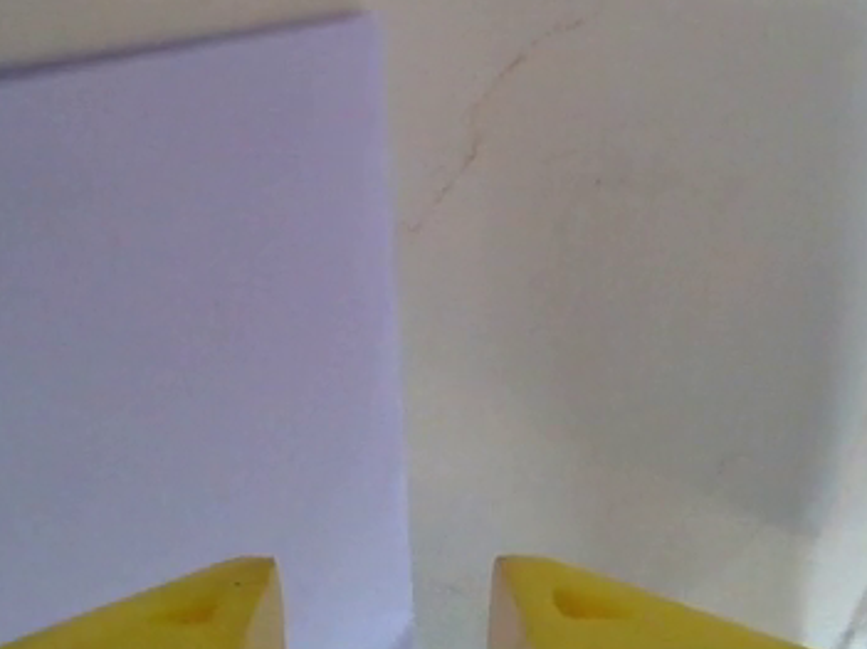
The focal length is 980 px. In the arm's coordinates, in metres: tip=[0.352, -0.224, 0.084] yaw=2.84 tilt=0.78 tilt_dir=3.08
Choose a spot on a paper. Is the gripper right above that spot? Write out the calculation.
Paper: pixel (72, 349)
Going straight down, the gripper lands at: (65, 400)
Error right in the image ≈ 0.002 m
Error up in the image ≈ 0.008 m
Image right, in the arm's axes = (cos(yaw), sin(yaw)) = (cos(2.84), sin(2.84)) = (-0.955, 0.297)
Image up, in the arm's axes = (-sin(yaw), cos(yaw)) = (-0.297, -0.955)
Move = error right × image right + error up × image up = 0.002 × (-0.955, 0.297) + 0.008 × (-0.297, -0.955) = (-0.004, -0.007) m
Target = tip + move = (0.352, -0.224) + (-0.004, -0.007) = (0.348, -0.231) m
Distance to move = √((-0.004)² + (-0.007)²) = 0.008 m
Lined up (within 0.02 m)? 0.008 < 0.02, so yes
